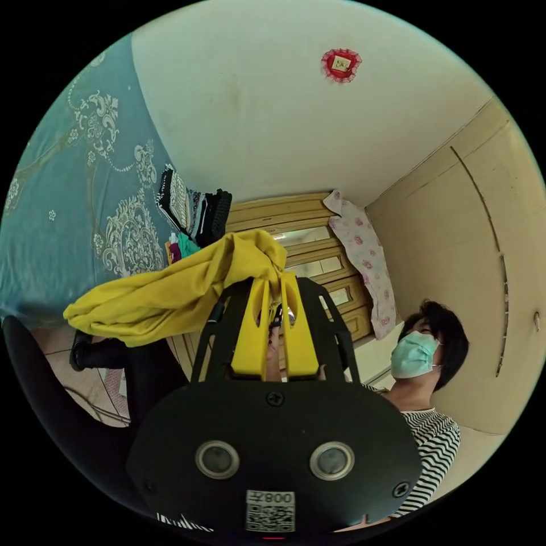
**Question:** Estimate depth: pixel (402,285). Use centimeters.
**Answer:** roughly 177 cm

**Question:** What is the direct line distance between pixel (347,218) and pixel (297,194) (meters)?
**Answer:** roughly 0.70 m

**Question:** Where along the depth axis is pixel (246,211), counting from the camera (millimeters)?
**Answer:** roughly 1734 mm

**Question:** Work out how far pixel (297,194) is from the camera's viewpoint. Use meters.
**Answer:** roughly 1.81 m

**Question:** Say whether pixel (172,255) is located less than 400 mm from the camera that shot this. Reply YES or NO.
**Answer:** NO

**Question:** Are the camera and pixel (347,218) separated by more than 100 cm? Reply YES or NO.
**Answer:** YES

